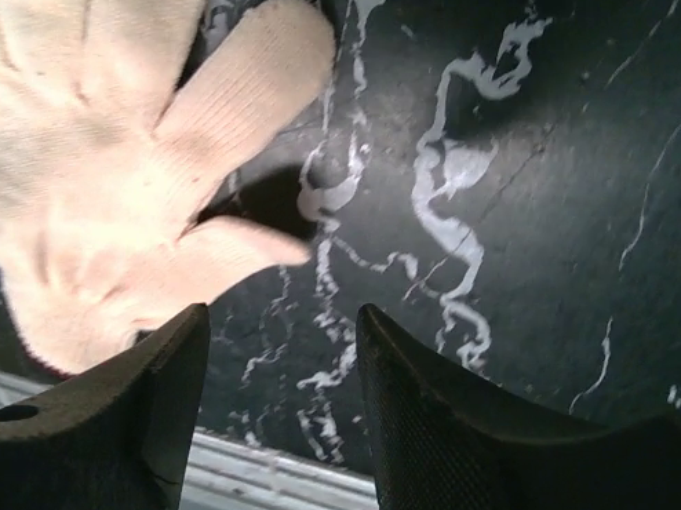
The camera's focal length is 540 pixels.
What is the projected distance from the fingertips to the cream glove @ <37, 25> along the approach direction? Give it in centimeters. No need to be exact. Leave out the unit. 7
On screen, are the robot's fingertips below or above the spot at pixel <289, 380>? above
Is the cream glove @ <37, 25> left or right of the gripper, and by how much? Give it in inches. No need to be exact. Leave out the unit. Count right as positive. -3
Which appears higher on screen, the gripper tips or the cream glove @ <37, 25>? the cream glove @ <37, 25>
